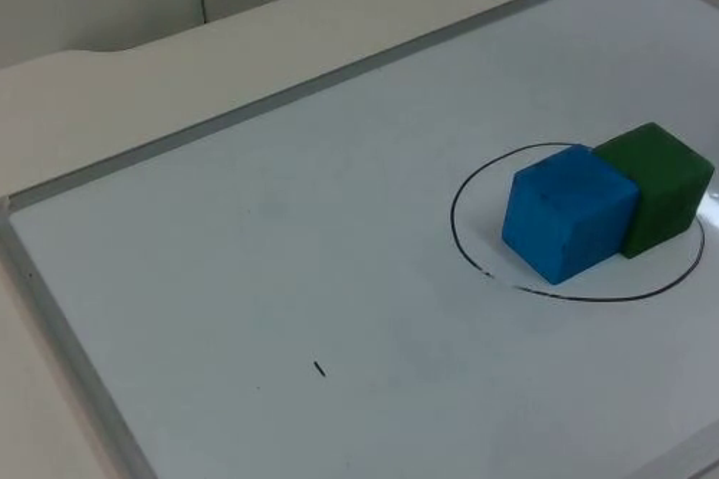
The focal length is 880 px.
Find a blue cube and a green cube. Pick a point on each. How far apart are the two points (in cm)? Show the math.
Blue cube: at (565, 213), depth ≈ 47.9 cm
Green cube: at (665, 183), depth ≈ 49.0 cm
Difference in the image plane ≈ 6.0 cm
Depth difference = 49.0 - 47.9 = 1.1 cm
Total distance = sqrt(difference in the image plane^2 + depth difference^2) = sqrt(6.0^2 + 1.1^2) = 6.1 cm
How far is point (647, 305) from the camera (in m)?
0.50
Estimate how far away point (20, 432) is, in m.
0.47
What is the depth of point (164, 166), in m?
0.61
